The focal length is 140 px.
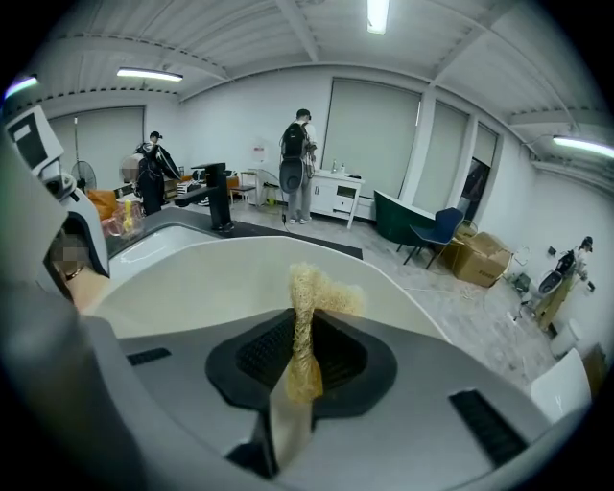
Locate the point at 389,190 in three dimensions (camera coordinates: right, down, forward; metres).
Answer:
(1.603, -0.944, 2.484)

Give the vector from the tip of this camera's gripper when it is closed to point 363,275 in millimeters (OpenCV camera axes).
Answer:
(73, -10, 55)

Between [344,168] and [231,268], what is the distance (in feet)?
9.302

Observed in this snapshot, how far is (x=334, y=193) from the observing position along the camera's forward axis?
7.325ft

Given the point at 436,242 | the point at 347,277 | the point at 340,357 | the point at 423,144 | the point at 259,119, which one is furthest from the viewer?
the point at 259,119

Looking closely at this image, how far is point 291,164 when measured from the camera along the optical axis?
5.626 feet

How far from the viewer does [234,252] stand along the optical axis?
0.553 ft

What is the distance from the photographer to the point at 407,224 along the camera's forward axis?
189.5 cm

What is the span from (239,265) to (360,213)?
2823 millimetres

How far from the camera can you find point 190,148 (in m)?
2.860

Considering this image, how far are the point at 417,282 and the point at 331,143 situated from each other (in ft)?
8.526

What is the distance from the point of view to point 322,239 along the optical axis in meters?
2.035

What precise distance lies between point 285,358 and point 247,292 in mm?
121

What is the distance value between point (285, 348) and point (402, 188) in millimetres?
3102

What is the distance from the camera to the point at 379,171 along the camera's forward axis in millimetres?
2381

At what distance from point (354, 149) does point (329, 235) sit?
1.681 meters

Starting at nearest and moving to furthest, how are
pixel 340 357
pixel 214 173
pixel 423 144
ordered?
1. pixel 340 357
2. pixel 214 173
3. pixel 423 144

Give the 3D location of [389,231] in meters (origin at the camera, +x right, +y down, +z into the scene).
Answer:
(1.352, -0.125, 2.158)

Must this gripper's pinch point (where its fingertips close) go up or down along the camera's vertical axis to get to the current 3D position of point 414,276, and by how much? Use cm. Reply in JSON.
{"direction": "down", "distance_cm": 39.6}

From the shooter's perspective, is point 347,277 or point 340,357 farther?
point 347,277

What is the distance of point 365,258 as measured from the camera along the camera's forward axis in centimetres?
173.0

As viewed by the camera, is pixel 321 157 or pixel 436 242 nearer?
pixel 436 242

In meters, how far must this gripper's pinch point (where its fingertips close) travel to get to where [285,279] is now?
0.084

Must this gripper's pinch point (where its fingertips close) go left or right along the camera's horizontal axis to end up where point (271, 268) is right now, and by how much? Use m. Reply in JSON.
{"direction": "left", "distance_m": 0.040}

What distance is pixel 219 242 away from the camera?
0.158 metres

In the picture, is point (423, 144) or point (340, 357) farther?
point (423, 144)

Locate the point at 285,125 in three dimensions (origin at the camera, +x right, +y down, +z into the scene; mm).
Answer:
(-403, -2167, 2311)
